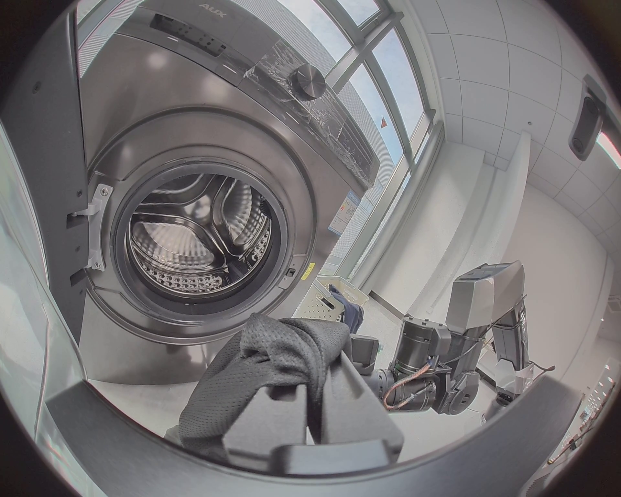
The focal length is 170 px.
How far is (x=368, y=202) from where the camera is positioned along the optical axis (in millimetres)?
1898

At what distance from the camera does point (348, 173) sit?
0.351m

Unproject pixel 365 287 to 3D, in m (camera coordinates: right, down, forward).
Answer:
(0.772, 0.544, 2.236)

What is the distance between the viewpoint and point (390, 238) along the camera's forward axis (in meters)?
2.102

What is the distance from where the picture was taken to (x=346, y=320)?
670 millimetres

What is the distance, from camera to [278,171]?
0.269 meters

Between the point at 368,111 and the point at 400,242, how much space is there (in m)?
1.681

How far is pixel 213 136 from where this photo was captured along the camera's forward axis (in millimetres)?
183

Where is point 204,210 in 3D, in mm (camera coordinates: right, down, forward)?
(-325, -116, 458)

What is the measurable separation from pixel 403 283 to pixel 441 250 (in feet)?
2.272

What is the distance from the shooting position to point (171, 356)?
11.09 inches

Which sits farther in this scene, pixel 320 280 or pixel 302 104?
pixel 320 280

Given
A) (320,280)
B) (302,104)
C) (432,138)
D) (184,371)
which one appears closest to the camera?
(302,104)

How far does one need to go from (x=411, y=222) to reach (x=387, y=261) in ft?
2.150

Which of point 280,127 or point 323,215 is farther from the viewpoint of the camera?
point 323,215

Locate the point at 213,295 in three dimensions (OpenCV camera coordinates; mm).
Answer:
(-232, 114, 362)

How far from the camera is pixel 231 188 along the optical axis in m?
0.486

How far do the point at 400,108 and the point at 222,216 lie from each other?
2.089 metres

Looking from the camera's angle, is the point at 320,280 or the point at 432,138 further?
the point at 432,138

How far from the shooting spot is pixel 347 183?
0.367m

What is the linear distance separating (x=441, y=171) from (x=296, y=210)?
2706 millimetres

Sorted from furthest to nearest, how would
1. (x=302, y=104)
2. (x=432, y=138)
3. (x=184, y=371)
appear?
(x=432, y=138) > (x=184, y=371) > (x=302, y=104)

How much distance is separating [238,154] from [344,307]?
0.645m
